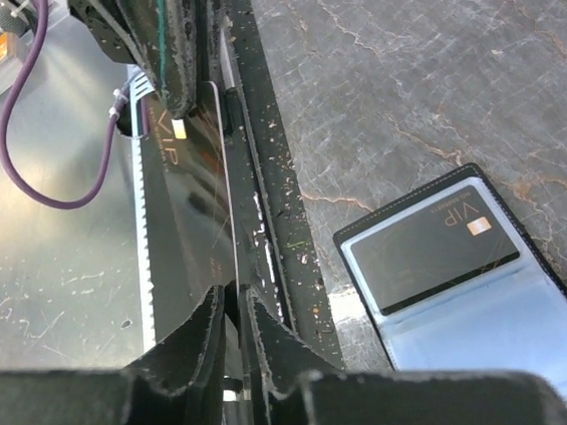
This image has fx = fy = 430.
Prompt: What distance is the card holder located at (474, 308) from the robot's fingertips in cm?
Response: 17.1

